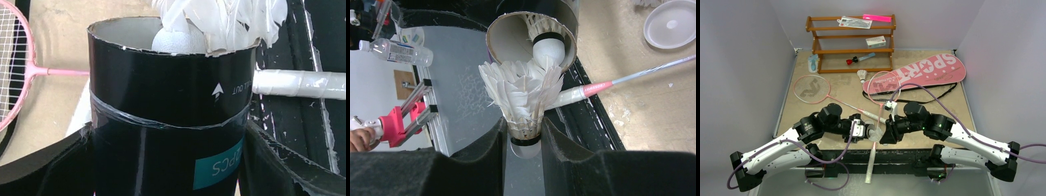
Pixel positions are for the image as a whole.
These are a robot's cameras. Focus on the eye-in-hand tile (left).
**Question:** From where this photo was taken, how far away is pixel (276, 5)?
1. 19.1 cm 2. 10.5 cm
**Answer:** 2.

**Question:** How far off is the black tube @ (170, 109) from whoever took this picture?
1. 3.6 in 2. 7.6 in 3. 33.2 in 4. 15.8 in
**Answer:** 1.

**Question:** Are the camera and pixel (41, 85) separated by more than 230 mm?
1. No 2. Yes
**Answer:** 2.

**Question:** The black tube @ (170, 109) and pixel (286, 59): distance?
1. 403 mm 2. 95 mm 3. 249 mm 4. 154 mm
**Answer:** 3.

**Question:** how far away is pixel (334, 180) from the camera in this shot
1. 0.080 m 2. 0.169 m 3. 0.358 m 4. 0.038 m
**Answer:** 1.

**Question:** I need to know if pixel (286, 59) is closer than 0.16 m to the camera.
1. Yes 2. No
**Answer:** 2.

